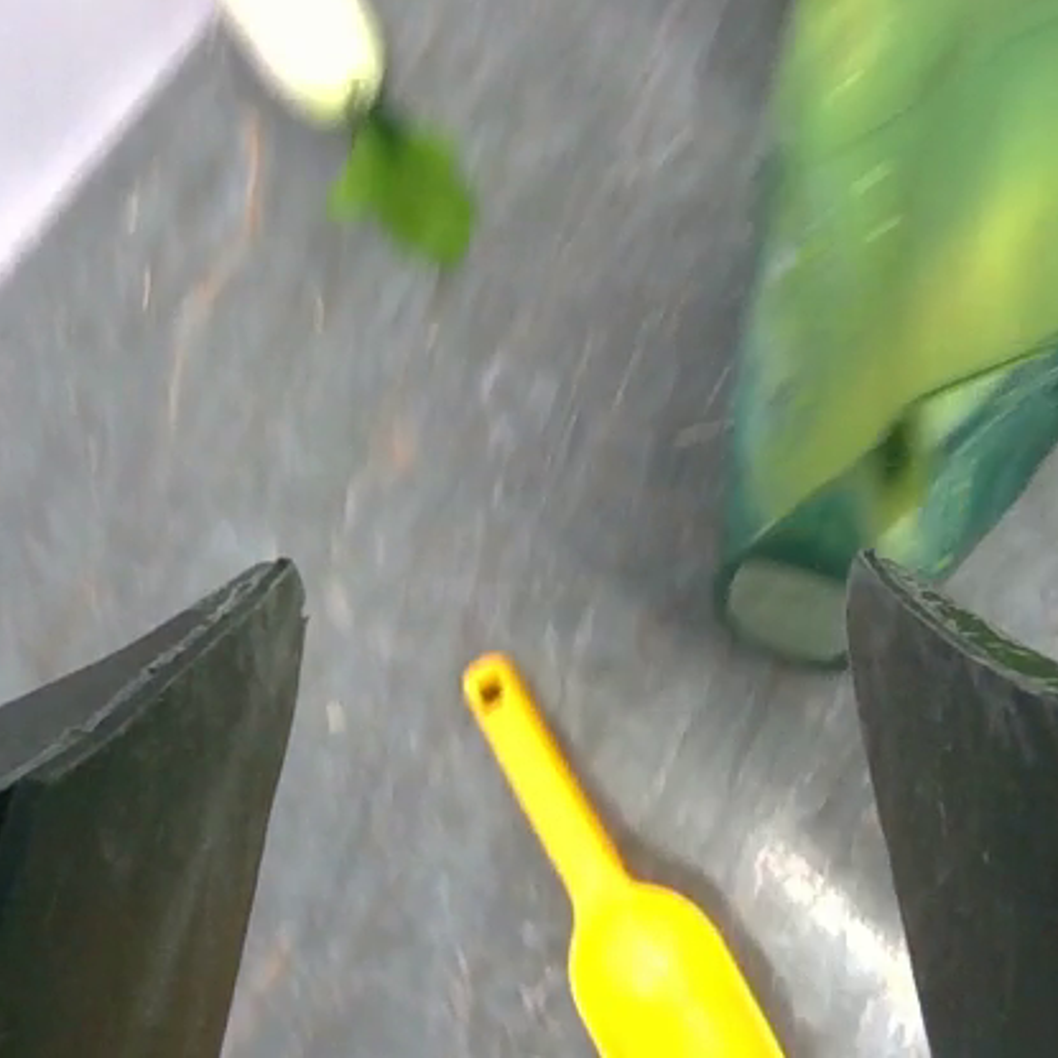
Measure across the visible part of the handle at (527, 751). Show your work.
Real span ≈ 10.9 cm
Edge pixels: (479, 659), (602, 894)
Span in the image = √((602 − 479)² + (894 − 659)²) = 265 px
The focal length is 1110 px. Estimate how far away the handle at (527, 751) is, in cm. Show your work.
Distance = focal length × real span ÷ span in the image = 1110 × 10.9 ÷ 265 = 45.7 cm
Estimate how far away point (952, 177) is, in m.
0.238
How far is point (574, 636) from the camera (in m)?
0.489
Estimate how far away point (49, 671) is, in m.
0.555
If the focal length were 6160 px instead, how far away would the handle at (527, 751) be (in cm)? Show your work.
Distance = focal length × real span ÷ span in the image = 6160 × 10.9 ÷ 265 = 253.4 cm
